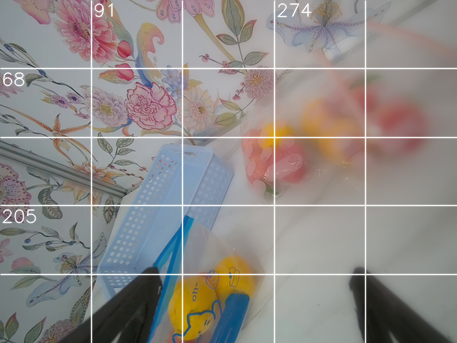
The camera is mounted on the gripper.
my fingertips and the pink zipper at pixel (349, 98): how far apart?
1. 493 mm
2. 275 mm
2

